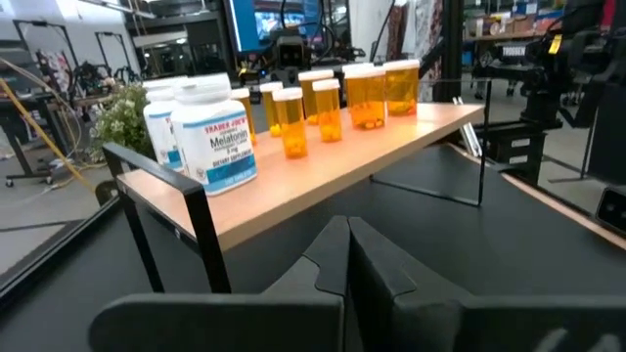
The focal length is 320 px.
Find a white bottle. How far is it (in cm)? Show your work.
Pixel: (209, 121)
Opposite edges: (200, 77), (224, 191)
Apparent size = √((224 − 200)² + (191 − 77)²) = 116 px
True size ≈ 8.3 cm
Distance = focal length × true size / apparent size = 320 × 8.3 / 116 = 22.9 cm
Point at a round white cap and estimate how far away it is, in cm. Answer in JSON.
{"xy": [398, 65], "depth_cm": 39.9}
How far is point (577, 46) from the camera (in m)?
0.600
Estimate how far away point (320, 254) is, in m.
0.077
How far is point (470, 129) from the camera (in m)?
0.686
